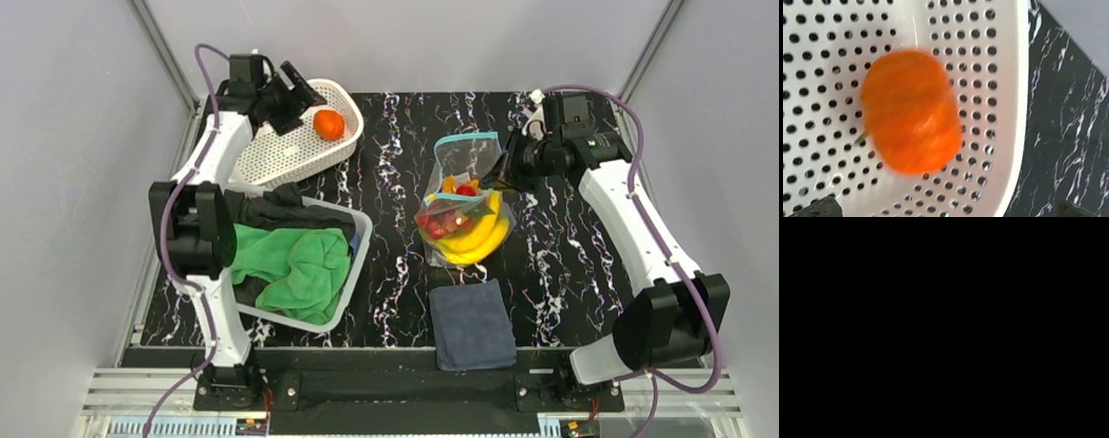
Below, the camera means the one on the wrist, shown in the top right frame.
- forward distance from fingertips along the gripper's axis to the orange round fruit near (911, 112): 7.4 centimeters
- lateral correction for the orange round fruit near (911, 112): Left
